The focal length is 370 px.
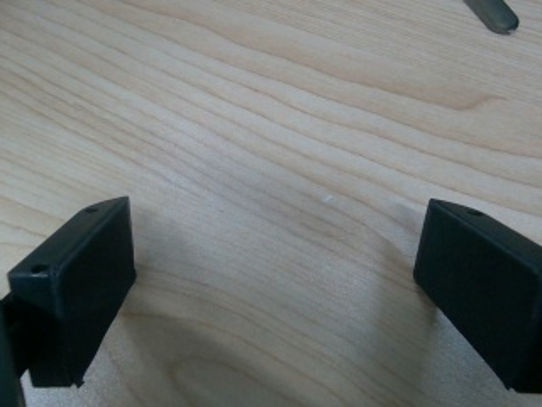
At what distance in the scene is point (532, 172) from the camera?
0.419 ft

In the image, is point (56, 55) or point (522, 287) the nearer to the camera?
point (522, 287)

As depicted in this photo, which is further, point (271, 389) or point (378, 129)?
point (378, 129)

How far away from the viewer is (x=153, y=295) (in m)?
0.101

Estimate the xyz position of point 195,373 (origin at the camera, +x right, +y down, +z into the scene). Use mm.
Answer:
(-20, 44, 93)

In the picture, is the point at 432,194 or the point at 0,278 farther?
the point at 432,194

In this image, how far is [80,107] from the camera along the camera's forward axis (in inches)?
5.07

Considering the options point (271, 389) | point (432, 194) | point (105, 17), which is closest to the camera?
point (271, 389)

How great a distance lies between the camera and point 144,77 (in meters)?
0.137

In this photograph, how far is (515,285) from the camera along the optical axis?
6.7cm

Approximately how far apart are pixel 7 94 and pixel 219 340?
0.120 m

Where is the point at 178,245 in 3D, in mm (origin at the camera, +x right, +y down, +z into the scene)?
(-28, 12, 108)

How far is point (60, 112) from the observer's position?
12.7cm

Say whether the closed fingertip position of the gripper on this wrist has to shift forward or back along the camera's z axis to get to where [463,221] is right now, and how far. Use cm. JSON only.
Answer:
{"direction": "back", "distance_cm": 3.3}

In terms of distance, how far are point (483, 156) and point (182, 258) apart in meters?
0.104

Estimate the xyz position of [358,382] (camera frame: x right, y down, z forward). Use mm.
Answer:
(22, 45, 96)

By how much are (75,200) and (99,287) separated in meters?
0.053

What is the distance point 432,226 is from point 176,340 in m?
0.070

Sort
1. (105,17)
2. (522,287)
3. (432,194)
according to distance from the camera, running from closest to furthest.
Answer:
(522,287)
(432,194)
(105,17)

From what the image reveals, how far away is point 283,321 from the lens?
10.1 centimetres

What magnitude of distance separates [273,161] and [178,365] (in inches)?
2.67

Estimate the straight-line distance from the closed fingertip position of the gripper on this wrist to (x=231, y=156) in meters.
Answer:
0.027

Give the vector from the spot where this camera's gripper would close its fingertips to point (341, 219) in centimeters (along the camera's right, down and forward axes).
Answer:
(2.3, -0.2, 0.3)

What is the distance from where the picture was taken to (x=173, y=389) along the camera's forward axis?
9.2 cm

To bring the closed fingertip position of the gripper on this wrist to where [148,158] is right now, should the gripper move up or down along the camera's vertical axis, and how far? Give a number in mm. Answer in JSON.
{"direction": "up", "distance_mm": 22}

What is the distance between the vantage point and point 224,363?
95mm

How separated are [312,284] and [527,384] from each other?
0.051 m
